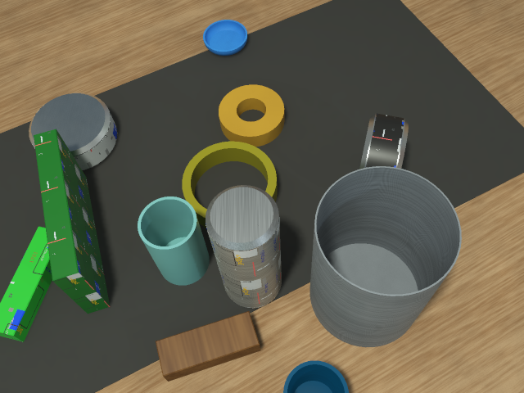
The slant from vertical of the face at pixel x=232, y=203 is 90°.
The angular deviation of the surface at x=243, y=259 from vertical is 0°.
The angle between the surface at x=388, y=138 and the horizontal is 7°.
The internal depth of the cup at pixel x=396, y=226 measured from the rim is 131mm.
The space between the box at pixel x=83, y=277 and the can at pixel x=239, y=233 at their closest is 106mm.
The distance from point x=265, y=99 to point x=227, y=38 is 123mm.
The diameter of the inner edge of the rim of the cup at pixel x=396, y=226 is 98mm.
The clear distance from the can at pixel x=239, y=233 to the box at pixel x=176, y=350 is 8mm.
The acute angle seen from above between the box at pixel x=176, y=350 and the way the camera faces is 77°.
